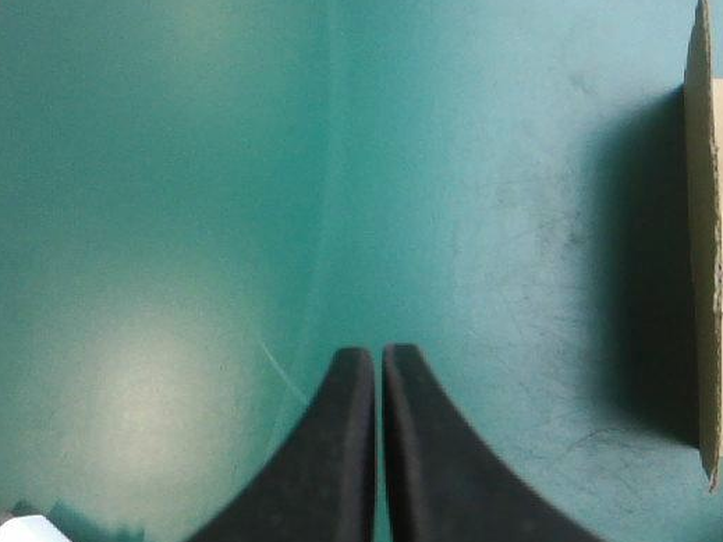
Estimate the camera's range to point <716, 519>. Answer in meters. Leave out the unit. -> 0.318
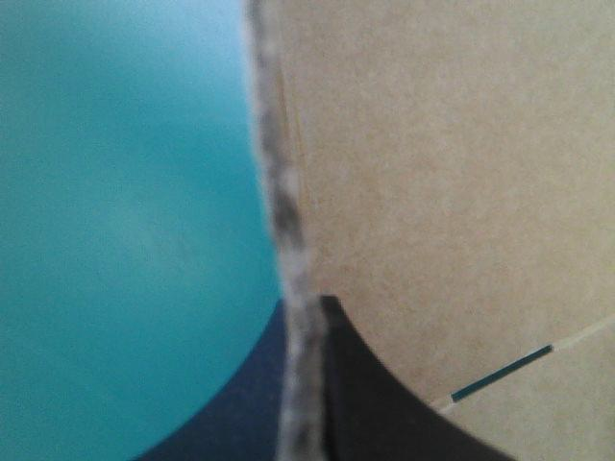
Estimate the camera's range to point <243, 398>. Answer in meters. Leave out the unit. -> 0.074
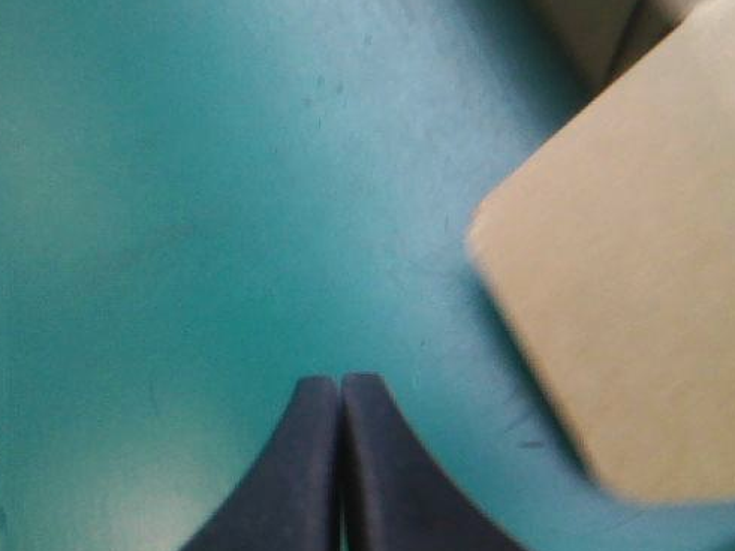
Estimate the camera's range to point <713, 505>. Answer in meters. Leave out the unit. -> 0.292
